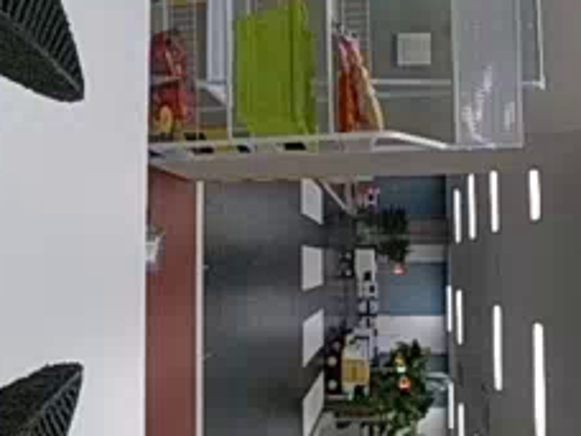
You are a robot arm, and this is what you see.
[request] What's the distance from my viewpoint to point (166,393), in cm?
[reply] Somewhere near 275.3 centimeters.
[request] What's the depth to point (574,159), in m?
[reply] Around 2.458 meters.
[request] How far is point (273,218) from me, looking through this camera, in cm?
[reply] 524.5 centimeters, roughly.
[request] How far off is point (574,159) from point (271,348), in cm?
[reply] Around 328.2 centimeters, point to point.
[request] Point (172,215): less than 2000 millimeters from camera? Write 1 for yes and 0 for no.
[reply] 0
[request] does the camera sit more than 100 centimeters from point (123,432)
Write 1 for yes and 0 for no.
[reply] 0
